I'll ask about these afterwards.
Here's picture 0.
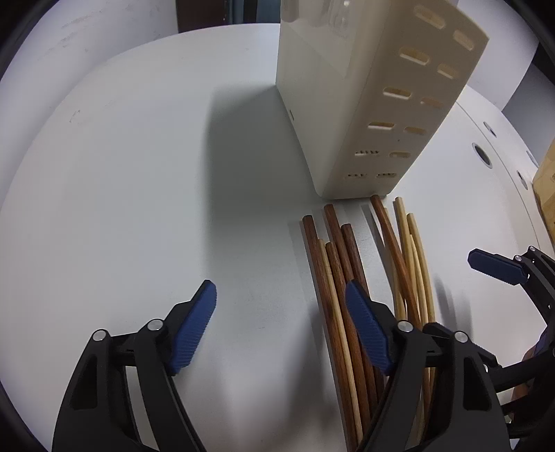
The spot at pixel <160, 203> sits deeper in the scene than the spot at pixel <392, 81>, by 9 centimetres.
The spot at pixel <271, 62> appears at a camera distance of 30 centimetres.
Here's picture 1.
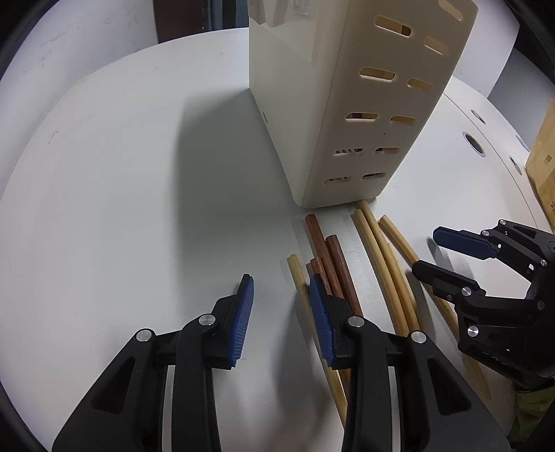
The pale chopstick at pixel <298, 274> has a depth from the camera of 14 centimetres.
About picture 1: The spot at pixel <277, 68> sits 11 centimetres from the camera.
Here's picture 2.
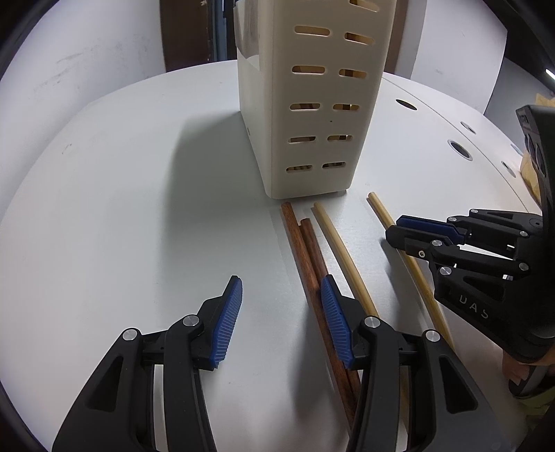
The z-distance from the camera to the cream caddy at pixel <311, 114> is 12 centimetres.
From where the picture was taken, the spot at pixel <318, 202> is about 17 centimetres away.
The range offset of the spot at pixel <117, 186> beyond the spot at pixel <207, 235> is 3 centimetres.
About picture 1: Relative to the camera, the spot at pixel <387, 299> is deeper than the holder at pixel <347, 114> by 5 centimetres.
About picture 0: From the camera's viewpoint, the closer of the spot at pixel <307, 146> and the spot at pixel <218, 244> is the spot at pixel <218, 244>.
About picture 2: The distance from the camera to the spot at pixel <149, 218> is 16 centimetres.
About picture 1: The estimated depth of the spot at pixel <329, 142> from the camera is 10 centimetres.
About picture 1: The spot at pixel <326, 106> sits 8 centimetres from the camera.
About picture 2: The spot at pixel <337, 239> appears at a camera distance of 15 centimetres.
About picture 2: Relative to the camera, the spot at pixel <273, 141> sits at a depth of 13 centimetres.
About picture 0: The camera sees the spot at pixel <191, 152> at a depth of 19 centimetres.
